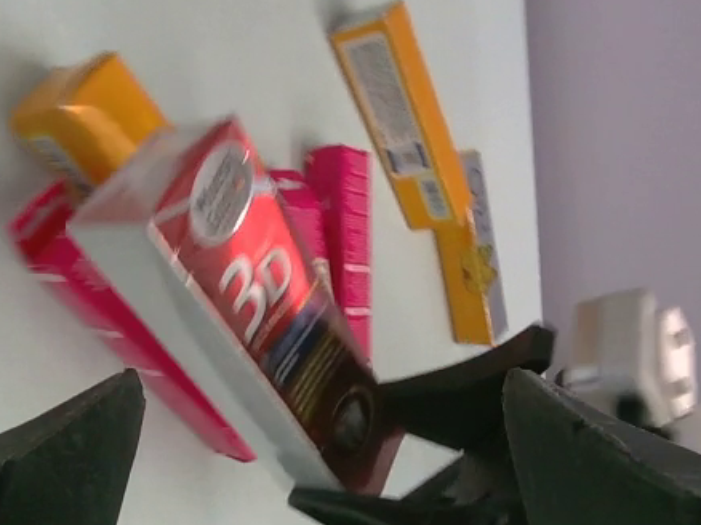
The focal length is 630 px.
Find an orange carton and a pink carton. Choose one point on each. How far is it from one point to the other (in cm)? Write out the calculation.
Orange carton: at (88, 114), depth ≈ 25.4 cm
Pink carton: at (53, 256), depth ≈ 26.6 cm
Gap in the image plane ≈ 6.0 cm
Depth gap = 26.6 - 25.4 = 1.2 cm
Straight-line distance = √(gap in the image plane² + depth gap²) = √(6.0² + 1.2²) = 6.1 cm
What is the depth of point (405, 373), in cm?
55.9
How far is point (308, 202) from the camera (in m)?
0.40
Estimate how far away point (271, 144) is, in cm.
41.8
